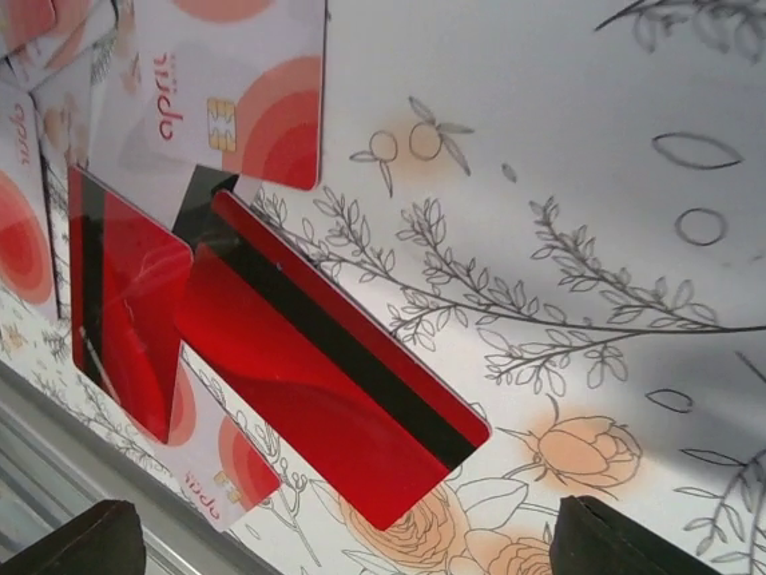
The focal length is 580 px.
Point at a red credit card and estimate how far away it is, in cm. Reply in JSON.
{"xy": [373, 420], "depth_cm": 14.1}
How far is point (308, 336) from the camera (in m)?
0.142
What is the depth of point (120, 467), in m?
0.250
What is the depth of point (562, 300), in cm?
10.3
